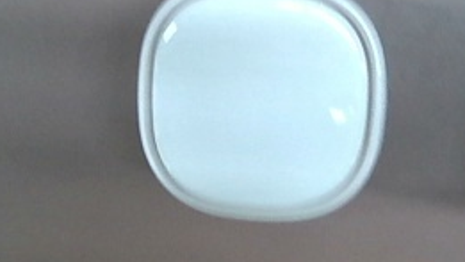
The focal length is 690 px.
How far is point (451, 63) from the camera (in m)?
0.489
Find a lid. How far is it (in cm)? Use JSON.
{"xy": [262, 66], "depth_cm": 36.1}
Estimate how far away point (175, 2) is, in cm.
35.9
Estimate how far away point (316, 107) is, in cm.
36.5
